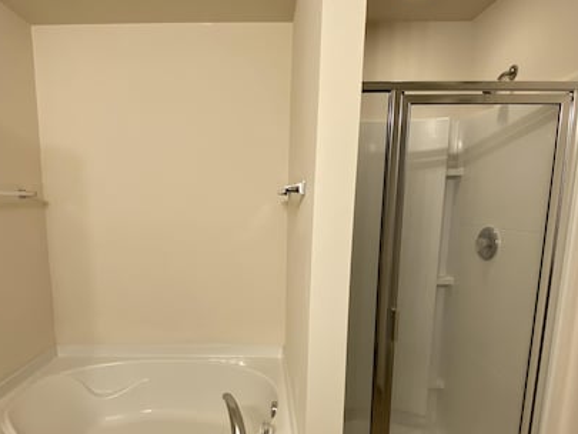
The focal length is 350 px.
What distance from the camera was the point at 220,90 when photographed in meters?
1.96

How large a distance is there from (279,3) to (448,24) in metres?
0.95

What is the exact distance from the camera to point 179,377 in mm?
1887

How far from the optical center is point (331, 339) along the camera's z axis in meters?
0.99

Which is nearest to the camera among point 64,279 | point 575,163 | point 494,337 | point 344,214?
point 344,214

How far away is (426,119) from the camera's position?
171 centimetres

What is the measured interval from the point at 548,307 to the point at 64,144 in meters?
2.36

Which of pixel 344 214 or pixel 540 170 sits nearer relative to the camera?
pixel 344 214

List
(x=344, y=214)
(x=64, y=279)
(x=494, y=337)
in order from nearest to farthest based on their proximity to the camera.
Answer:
(x=344, y=214)
(x=494, y=337)
(x=64, y=279)

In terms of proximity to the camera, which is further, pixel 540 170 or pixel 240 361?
pixel 240 361

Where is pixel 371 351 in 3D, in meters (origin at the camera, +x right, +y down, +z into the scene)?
(0.34, 0.58, 1.45)

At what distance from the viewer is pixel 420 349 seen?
70.5 inches

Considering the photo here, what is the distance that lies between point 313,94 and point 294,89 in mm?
753

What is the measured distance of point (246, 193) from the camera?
6.51 feet

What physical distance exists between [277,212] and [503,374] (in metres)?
1.30

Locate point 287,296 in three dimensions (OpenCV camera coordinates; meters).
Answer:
(-0.02, 0.45, 1.88)

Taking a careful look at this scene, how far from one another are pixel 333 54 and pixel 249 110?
3.53 ft

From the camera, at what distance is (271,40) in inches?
78.1

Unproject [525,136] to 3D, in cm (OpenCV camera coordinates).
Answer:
(92, -30, 154)

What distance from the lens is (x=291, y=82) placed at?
1.95 metres

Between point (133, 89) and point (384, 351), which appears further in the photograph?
point (133, 89)

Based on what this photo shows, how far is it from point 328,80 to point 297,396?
3.45 ft

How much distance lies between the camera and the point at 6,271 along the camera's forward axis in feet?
4.98
